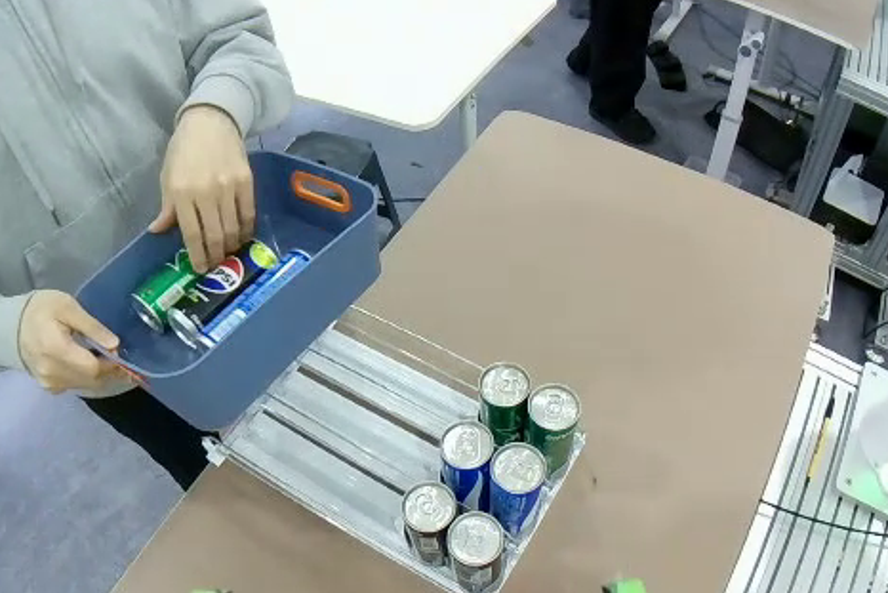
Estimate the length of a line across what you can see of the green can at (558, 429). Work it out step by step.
Physical size ≈ 4.6 cm
Edge pixels: (528, 429), (576, 429)
Size in pixels = 576 − 528 = 48 px
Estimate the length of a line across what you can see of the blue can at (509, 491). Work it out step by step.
Physical size ≈ 4.6 cm
Edge pixels: (490, 491), (540, 491)
Size in pixels = 540 − 490 = 50 px
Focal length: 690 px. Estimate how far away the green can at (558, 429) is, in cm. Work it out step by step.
Depth = focal length × physical size ÷ size in pixels = 690 × 4.6 ÷ 48 = 66.1 cm
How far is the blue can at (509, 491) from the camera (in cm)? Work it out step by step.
Depth = focal length × physical size ÷ size in pixels = 690 × 4.6 ÷ 50 = 63.5 cm
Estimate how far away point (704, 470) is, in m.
0.754
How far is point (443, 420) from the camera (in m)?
0.809
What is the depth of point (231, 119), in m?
0.642
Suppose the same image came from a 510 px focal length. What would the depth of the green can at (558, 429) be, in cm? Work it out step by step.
Depth = focal length × physical size ÷ size in pixels = 510 × 4.6 ÷ 48 = 48.9 cm
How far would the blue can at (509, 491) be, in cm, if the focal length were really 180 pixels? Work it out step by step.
Depth = focal length × physical size ÷ size in pixels = 180 × 4.6 ÷ 50 = 16.6 cm
